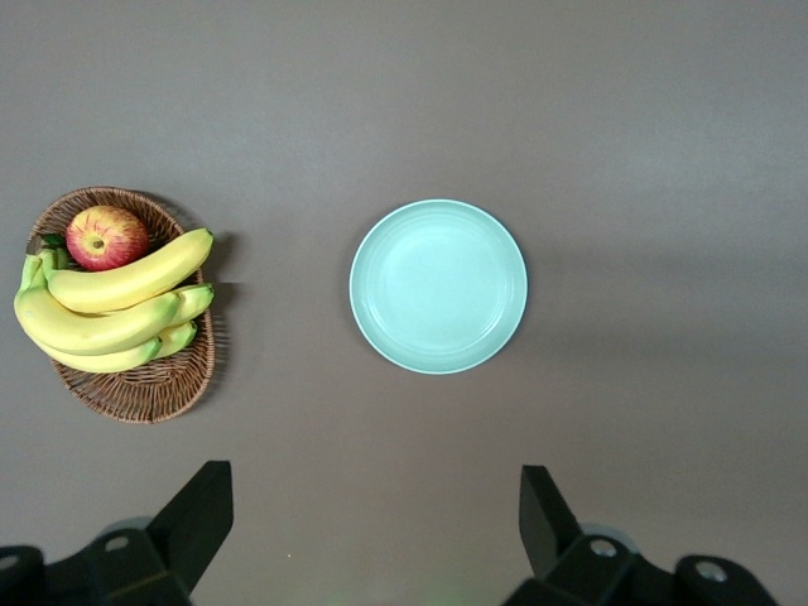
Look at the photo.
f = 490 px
Suppose the brown wicker basket @ 138,384 gets nudged to the left in the picture; would it end up more centred?
a. no
b. yes

a

A crop window starts centred on the image; to move it farther from the brown wicker basket @ 138,384, should it slide right or left?
a. left
b. right

b

